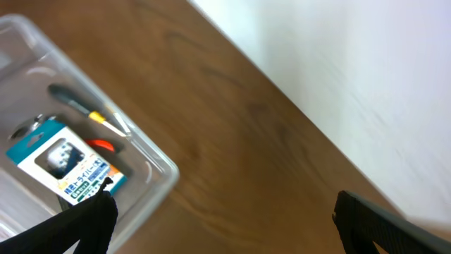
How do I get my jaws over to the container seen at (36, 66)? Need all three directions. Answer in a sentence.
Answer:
Head 318 mm left, 3 mm up and 316 mm forward.
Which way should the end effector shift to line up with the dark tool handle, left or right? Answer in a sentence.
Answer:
That's left.
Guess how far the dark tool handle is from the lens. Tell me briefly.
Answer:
Around 378 mm.
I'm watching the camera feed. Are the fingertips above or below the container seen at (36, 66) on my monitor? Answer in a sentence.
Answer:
The fingertips appear below the container seen at (36, 66) in the frame.
